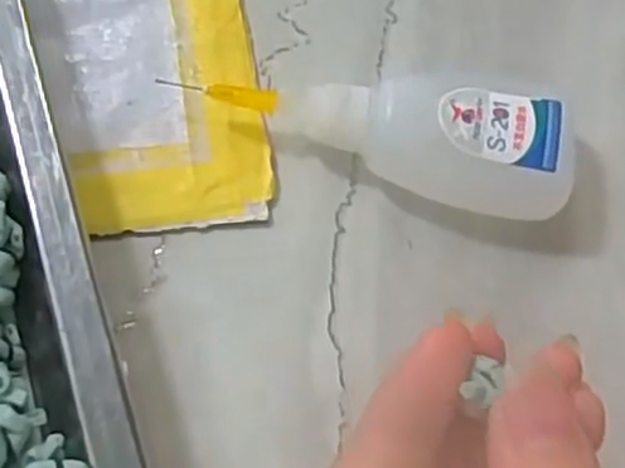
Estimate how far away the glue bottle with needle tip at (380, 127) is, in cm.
21.7
